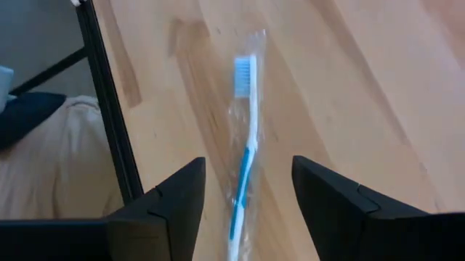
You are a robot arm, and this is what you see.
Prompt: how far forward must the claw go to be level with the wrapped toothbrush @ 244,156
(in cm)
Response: 4.9 cm or so.

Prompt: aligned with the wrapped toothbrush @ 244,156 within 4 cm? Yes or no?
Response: yes

